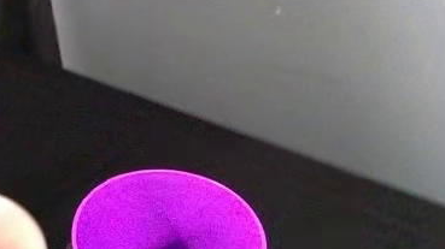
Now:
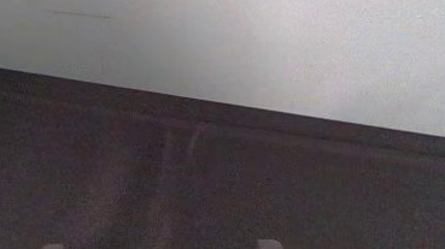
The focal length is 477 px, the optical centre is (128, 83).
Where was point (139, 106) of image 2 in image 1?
[390, 205]
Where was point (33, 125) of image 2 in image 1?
[272, 202]
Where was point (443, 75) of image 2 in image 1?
out of view
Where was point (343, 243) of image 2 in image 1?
out of view
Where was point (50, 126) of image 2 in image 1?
[290, 208]
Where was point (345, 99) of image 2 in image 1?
out of view
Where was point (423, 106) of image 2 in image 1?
out of view
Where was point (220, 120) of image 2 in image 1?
out of view
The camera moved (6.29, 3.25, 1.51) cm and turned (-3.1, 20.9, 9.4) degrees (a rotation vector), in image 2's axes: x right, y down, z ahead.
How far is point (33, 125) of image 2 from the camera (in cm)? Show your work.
Same point in image 1: (272, 202)
Lens distortion: small
Without the rotation = (272, 202) rotated by (3.1, -20.9, -9.4) degrees = (108, 160)
Parallax in x = 108 - 33 = 75 px
Pixels from centre = 108 - 128 = -20 px
Depth = (focal length · move right - pixels from centre · move ahead) / parallax = (477 · 6.29 - (-20) · 1.51) / 75 = (3000.33 - (-30.2)) / 75 = 3030.53 / 75 = 40.4 cm
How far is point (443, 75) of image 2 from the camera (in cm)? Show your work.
Same point in image 1: out of view, so can't triangulate
Depth by eye ≈ 66.0 cm
